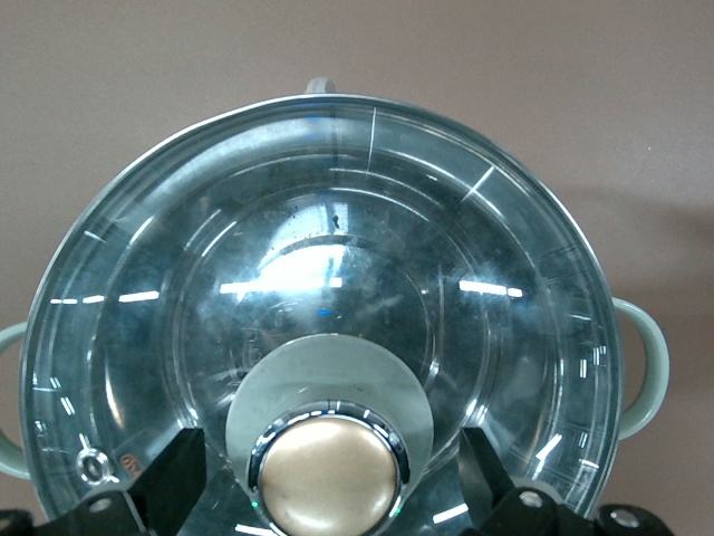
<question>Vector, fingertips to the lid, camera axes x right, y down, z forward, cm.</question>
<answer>[-1.9, -8.7, 3.0]</answer>
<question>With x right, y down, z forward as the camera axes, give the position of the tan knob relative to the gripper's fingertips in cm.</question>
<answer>[0.1, -0.6, -4.4]</answer>
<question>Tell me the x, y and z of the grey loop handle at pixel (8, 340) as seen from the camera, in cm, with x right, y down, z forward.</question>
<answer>[-14.7, 2.8, 17.9]</answer>
